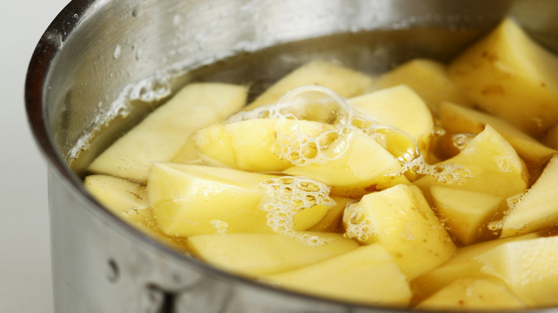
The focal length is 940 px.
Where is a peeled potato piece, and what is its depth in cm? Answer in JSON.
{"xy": [213, 200], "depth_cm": 28.7}
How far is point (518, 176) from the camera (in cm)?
31.2
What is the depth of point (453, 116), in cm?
34.9
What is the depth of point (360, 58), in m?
0.396
